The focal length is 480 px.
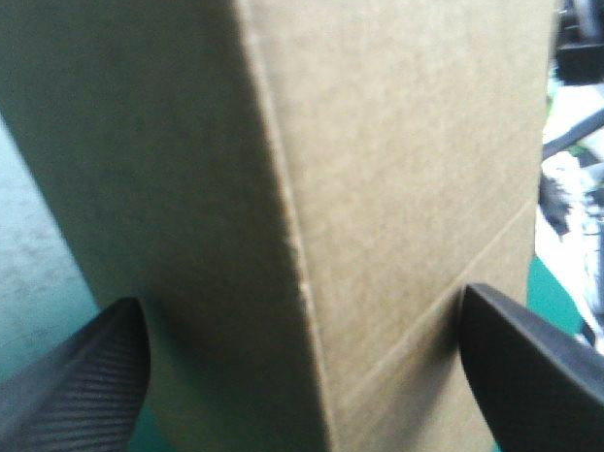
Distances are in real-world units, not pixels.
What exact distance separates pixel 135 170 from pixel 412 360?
2.81 inches

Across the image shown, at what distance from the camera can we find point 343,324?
8.3 centimetres

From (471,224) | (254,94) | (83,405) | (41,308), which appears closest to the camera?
(254,94)

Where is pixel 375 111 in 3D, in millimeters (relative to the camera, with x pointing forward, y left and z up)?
(77, -12, 19)

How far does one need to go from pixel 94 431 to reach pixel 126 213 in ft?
0.143

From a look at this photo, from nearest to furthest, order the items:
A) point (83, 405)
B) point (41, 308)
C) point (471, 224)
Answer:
point (83, 405), point (471, 224), point (41, 308)

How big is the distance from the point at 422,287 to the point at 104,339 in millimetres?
66

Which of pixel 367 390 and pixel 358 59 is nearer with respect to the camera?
pixel 358 59

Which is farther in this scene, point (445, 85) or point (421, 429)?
point (421, 429)

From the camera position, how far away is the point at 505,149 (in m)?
0.129

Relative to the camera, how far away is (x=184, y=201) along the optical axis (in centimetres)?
8.4

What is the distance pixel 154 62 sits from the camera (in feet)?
0.231

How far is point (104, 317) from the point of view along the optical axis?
0.343ft

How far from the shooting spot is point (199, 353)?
0.117 metres

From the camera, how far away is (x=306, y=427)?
0.092 meters

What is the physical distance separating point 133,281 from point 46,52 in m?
0.059

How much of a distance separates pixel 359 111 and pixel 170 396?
124mm

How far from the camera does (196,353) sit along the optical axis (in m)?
0.119

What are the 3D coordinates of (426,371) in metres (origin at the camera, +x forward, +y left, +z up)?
(0.117, -0.029, -0.034)

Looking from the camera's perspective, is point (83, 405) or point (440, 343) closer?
point (83, 405)

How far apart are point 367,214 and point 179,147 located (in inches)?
1.30

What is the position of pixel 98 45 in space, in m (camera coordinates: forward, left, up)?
(0.080, 0.034, 0.031)

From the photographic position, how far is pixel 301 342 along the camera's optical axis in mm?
79
